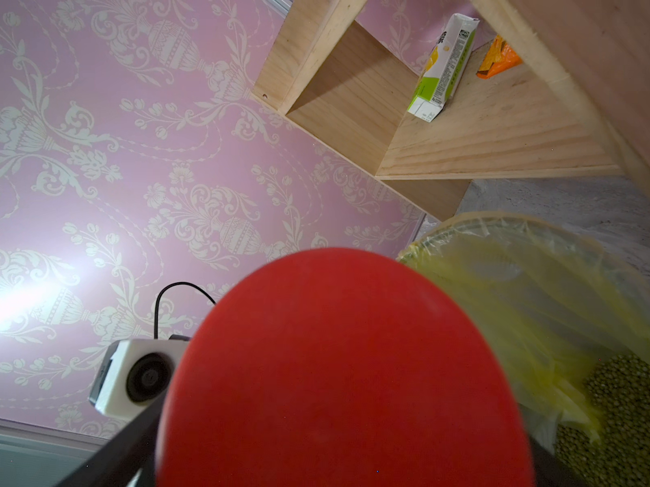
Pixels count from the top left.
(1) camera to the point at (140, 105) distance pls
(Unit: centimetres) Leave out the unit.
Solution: 54.8
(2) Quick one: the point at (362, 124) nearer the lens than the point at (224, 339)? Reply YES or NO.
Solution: NO.
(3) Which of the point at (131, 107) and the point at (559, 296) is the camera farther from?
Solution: point at (131, 107)
